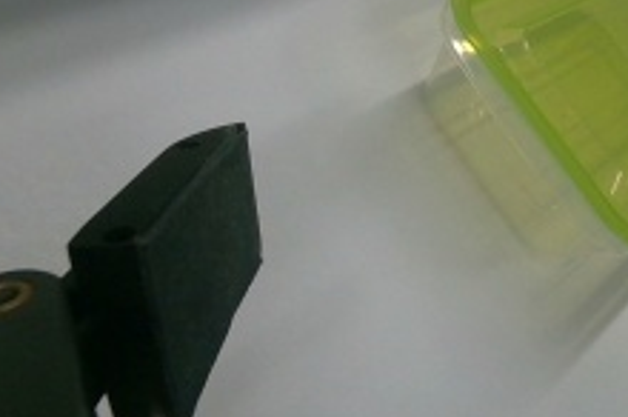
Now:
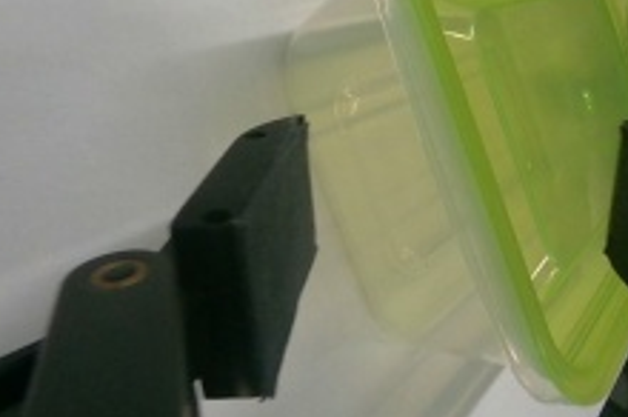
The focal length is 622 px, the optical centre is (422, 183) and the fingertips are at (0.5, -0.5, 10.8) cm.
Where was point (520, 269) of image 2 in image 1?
[596, 194]
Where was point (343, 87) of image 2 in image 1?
[470, 102]
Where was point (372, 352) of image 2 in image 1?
[530, 265]
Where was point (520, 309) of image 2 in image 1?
[599, 218]
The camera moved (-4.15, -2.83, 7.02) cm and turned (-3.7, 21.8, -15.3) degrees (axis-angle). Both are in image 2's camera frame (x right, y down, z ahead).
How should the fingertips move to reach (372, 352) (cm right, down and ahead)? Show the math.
Match in image 1: (530, 265)
Lens distortion: small
With the camera's turn undone = (530, 265) rotated by (3.7, -21.8, 15.3) degrees = (273, 219)
Disparity in y = 219 - 352 = -133 px
Pixels from centre = 219 - 183 = 36 px
Depth = (focal length · move down - pixels from centre · move ahead) / disparity = (622 · (-2.83) - 36 · 7.02) / (-133) = (-1760.26 - 252.72) / (-133) = -2012.98 / (-133) = 15.1 cm
Right of the camera = (x - centre x) · depth / focal length = (372 - 422) · 15.1 / 622 = -1.2 cm
Down from the camera = (y - centre y) · depth / focal length = (352 - 183) · 15.1 / 622 = 4.1 cm
From the fingertips = (right, down, depth) - fingertips = (-1.2, 4.1, 15.1) - (0.5, -0.5, 10.8) = (-1.7, 4.6, 4.3) cm
Between the fingers? no
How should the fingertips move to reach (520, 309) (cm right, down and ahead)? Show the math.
Match in image 1: (599, 218)
Lens distortion: small
With the camera's turn undone = (599, 218) rotated by (3.7, -21.8, 15.3) degrees = (350, 190)
Disparity in x = 350 - 520 = -170 px
Pixels from centre = 350 - 422 = -72 px
Depth = (focal length · move right - pixels from centre · move ahead) / disparity = (622 · (-4.15) - (-72) · 7.02) / (-170) = (-2581.3 - (-505.44)) / (-170) = -2075.86 / (-170) = 12.2 cm
Right of the camera = (x - centre x) · depth / focal length = (520 - 422) · 12.2 / 622 = 1.9 cm
Down from the camera = (y - centre y) · depth / focal length = (309 - 183) · 12.2 / 622 = 2.5 cm
From the fingertips = (right, down, depth) - fingertips = (1.9, 2.5, 12.2) - (0.5, -0.5, 10.8) = (1.4, 3.0, 1.4) cm
Between the fingers? no
